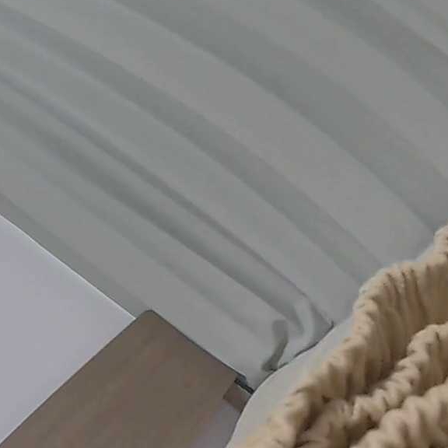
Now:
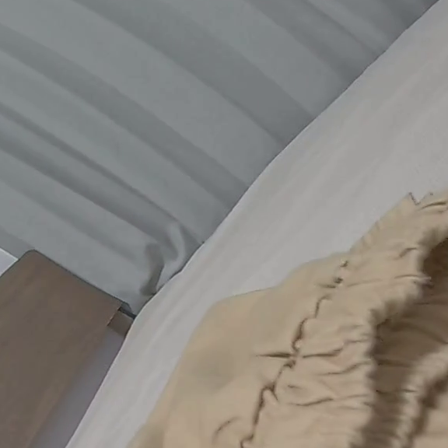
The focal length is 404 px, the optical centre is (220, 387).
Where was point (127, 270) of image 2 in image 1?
[249, 343]
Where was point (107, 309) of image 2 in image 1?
[224, 379]
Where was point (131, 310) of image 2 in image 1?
[249, 385]
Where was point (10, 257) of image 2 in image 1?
[128, 315]
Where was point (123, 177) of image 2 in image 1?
[256, 249]
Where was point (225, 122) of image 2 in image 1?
[374, 202]
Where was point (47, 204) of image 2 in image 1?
[171, 267]
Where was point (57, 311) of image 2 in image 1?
[173, 379]
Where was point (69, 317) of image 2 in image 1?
[184, 386]
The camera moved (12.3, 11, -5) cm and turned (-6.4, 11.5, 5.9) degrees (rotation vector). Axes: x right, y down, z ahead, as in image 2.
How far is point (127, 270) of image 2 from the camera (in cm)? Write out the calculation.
Match in image 1: (249, 343)
Lens distortion: too large to triangulate
Depth by eye ≈ 126.4 cm
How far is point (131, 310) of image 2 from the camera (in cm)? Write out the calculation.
Match in image 1: (249, 385)
Lens distortion: small
Corrected for the turn = (249, 385) rotated by (6.4, -11.5, -5.9) degrees = (165, 341)
Disparity in x = 165 - 131 = 34 px
Pixels from centre = 165 - 220 = -55 px
Depth = (focal length · move right - pixels from centre · move ahead) / disparity = (404 · 12.3 - (-55) · (-5)) / 34 = (4969.2 - 275) / 34 = 4694.2 / 34 = 138.1 cm
